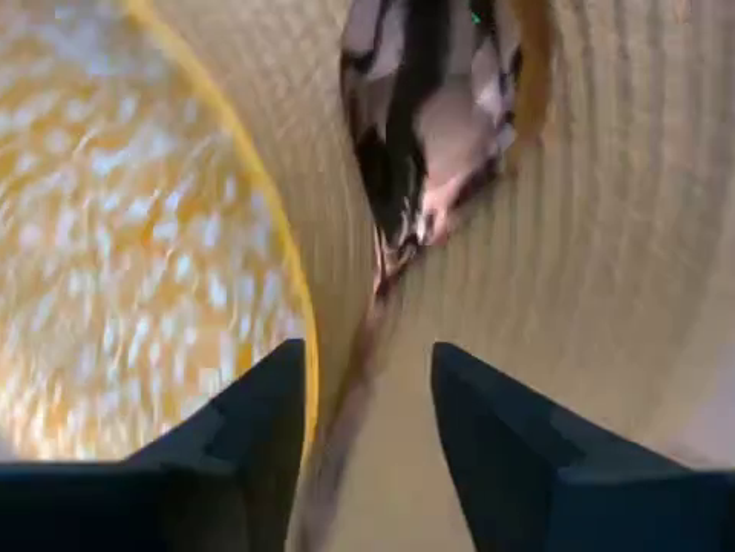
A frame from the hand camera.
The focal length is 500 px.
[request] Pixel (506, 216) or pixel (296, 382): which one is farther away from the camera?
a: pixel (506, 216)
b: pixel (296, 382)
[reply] a: pixel (506, 216)
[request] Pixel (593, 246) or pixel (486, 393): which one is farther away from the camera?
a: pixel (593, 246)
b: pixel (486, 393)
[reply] a: pixel (593, 246)
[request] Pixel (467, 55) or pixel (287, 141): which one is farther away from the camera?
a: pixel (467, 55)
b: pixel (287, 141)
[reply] b: pixel (287, 141)
